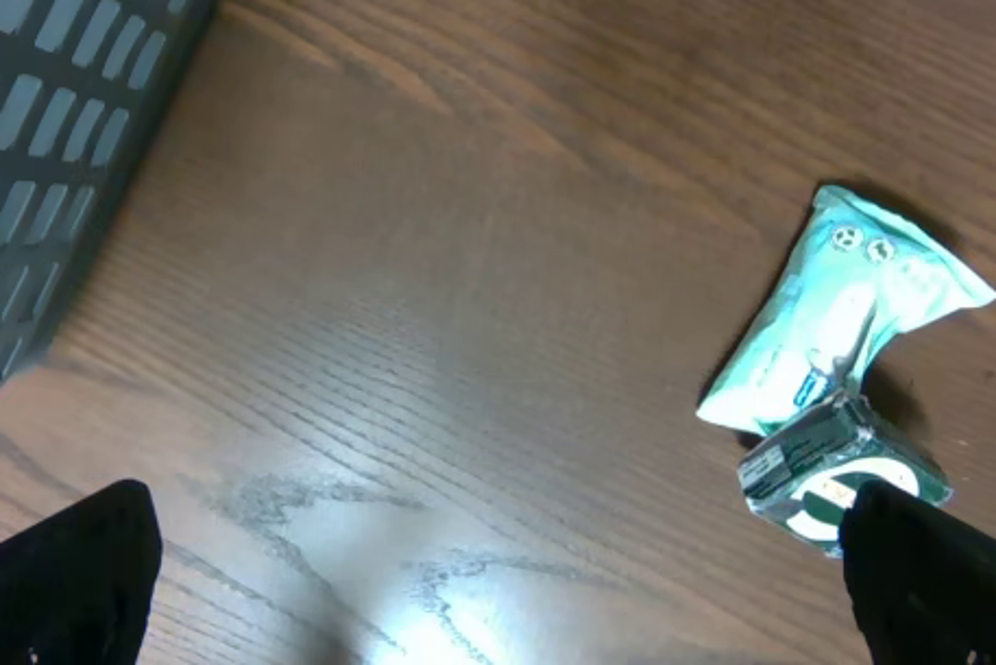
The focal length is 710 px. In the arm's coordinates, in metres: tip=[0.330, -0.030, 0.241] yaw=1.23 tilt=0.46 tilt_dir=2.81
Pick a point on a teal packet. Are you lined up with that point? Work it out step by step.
Teal packet: pixel (872, 282)
Where the gripper would land: (490, 347)
Gap right in the image ≈ 0.168 m
Gap up in the image ≈ 0.034 m
Image right, in the arm's axes = (cos(yaw), sin(yaw)) = (cos(1.23), sin(1.23)) = (0.334, 0.942)
Image up, in the arm's axes = (-sin(yaw), cos(yaw)) = (-0.942, 0.334)
Move = gap right × image right + gap up × image up = 0.168 × (0.334, 0.942) + 0.034 × (-0.942, 0.334) = (0.024, 0.170) m
Target = tip + move = (0.330, -0.030) + (0.024, 0.170) = (0.354, 0.140) m
Distance to move = √(0.024² + 0.170²) = 0.172 m
Lined up (within 0.02 m)? 0.172 ≥ 0.02, so no
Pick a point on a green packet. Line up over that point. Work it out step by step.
Green packet: pixel (840, 448)
Where the gripper would land: (490, 347)
Gap right in the image ≈ 0.145 m
Gap up in the image ≈ -0.035 m
Image right, in the arm's axes = (cos(yaw), sin(yaw)) = (cos(1.23), sin(1.23)) = (0.334, 0.942)
Image up, in the arm's axes = (-sin(yaw), cos(yaw)) = (-0.942, 0.334)
Move = gap right × image right + gap up × image up = 0.145 × (0.334, 0.942) + (-0.035) × (-0.942, 0.334) = (0.081, 0.125) m
Target = tip + move = (0.330, -0.030) + (0.081, 0.125) = (0.411, 0.095) m
Distance to move = √(0.081² + 0.125²) = 0.149 m
Lined up already (within 0.02 m)? 0.149 ≥ 0.02, so no
